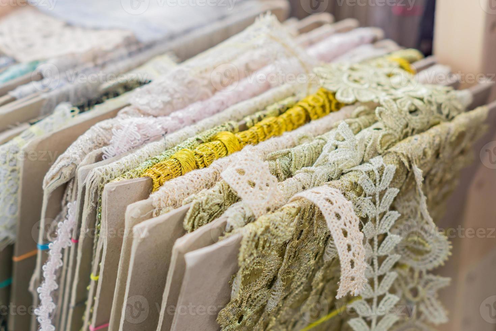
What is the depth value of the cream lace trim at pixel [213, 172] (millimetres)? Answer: Roughly 672 mm from the viewpoint.
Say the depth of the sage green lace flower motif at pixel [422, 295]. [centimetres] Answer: About 83.2 cm.
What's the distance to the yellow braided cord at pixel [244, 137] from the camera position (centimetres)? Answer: It's about 72.9 cm away.
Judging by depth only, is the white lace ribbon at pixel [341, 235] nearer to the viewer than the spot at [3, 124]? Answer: Yes.
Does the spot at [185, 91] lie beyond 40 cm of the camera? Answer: Yes.
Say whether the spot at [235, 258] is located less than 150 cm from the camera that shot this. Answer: Yes.
